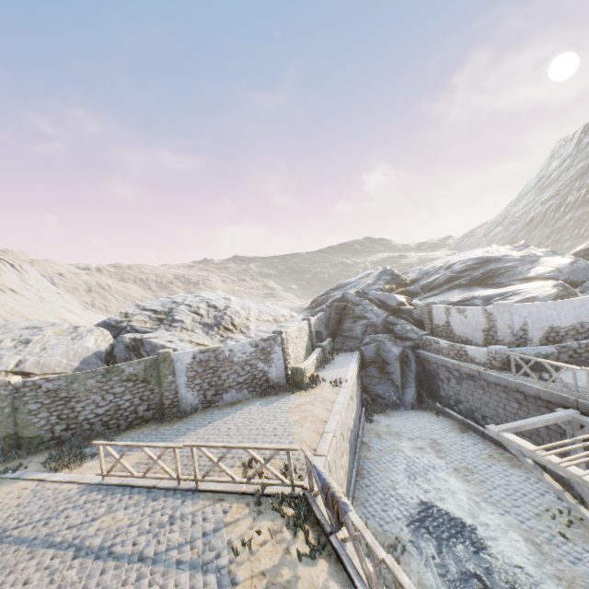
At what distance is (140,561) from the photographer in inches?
242

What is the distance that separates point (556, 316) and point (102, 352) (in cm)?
2415

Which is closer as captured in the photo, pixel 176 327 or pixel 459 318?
pixel 459 318

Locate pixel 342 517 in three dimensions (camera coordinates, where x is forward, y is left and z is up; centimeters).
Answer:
(527, -86, -399)

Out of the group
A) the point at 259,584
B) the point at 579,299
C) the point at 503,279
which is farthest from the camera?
the point at 503,279

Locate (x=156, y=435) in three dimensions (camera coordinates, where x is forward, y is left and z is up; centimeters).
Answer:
(1235, 577, -592)

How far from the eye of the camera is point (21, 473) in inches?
418

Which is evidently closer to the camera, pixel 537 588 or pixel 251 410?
pixel 537 588

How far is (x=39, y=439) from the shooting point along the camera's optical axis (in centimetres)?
1268

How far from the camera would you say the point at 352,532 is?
17.2 ft

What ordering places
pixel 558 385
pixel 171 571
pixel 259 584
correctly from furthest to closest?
1. pixel 558 385
2. pixel 171 571
3. pixel 259 584

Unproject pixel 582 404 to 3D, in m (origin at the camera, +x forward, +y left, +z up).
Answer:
(10.23, -9.99, -3.82)

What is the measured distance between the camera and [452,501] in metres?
10.9

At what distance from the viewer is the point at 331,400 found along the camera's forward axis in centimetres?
1349

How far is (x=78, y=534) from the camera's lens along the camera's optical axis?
720 cm

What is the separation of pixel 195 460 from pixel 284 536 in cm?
339

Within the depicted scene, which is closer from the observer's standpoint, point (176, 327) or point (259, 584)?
point (259, 584)

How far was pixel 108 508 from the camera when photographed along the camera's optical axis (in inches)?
316

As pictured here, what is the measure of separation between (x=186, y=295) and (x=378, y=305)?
17915mm

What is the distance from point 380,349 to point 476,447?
27.0 ft

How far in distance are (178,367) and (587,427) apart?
16.0 metres

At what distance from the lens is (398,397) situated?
19.6m

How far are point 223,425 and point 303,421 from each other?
345cm
